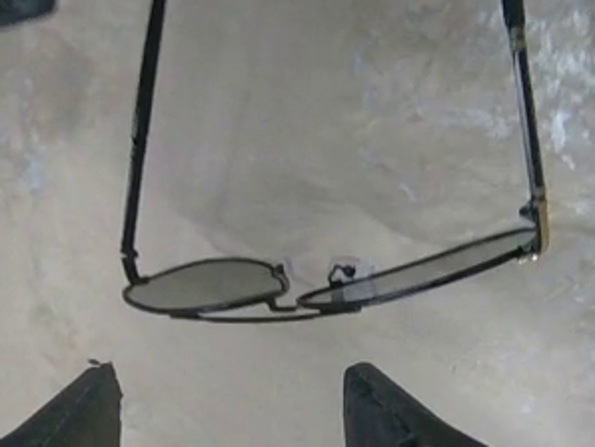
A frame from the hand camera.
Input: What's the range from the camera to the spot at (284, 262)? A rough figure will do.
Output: Roughly 27 cm.
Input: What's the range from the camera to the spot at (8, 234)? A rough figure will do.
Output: Roughly 37 cm.
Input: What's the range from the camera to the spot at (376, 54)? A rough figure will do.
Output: Roughly 24 cm.
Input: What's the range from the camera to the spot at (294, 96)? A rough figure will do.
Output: Roughly 26 cm.
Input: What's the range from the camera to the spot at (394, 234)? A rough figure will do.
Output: Roughly 25 cm.
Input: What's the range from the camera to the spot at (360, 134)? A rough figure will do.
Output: Roughly 25 cm.
